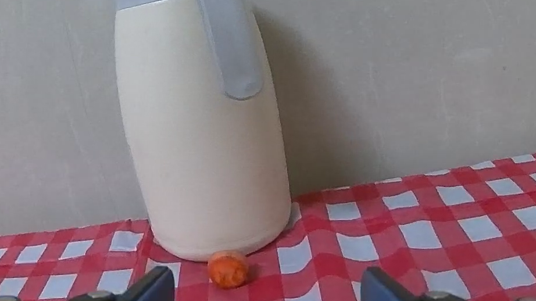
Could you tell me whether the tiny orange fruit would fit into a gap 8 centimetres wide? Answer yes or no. yes
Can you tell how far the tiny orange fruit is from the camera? ~31.1 centimetres
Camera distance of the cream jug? ~31.0 centimetres
